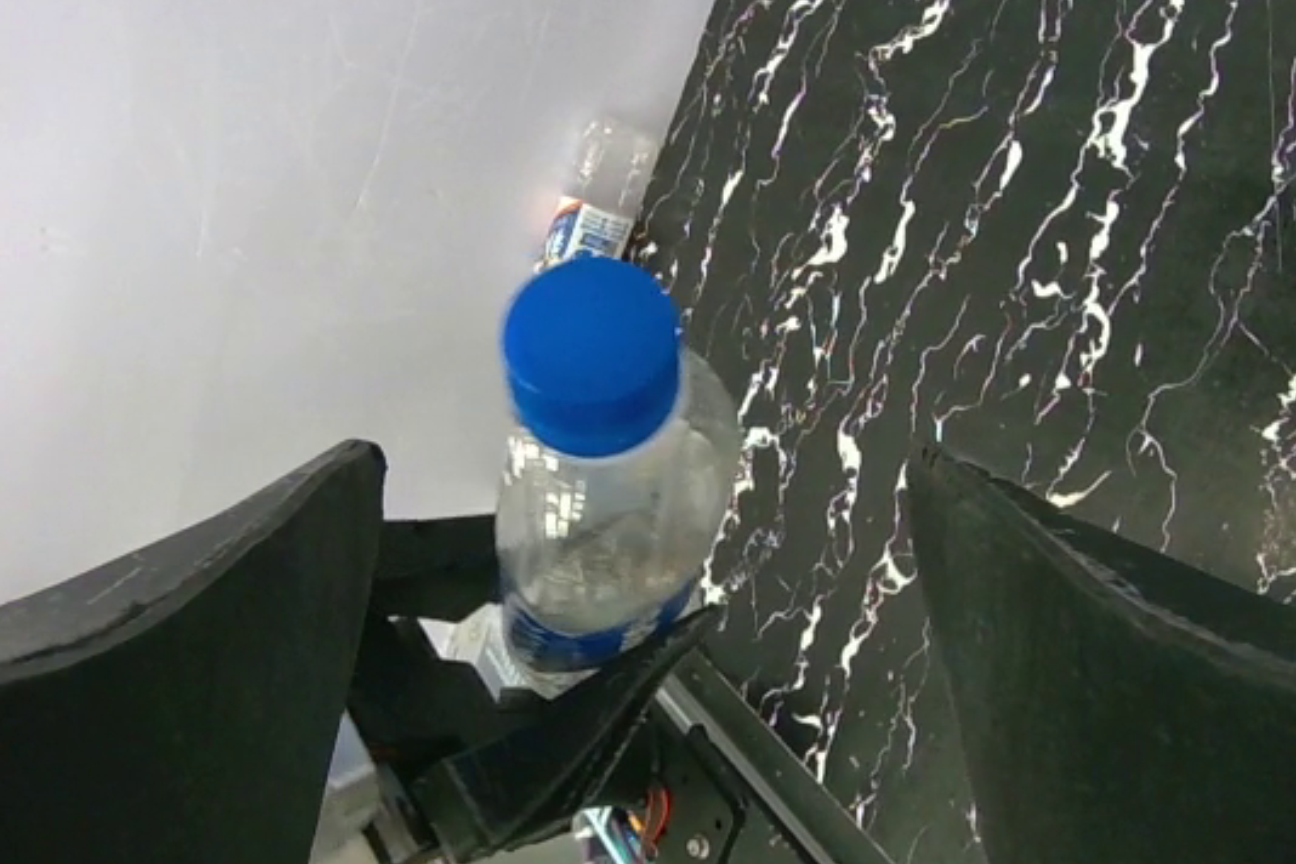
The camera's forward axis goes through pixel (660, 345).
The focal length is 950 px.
### Give the blue label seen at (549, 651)'s coordinates in the camera frame, in millimeters, with axes x forward, y right, z up.
[259, -30, -84]

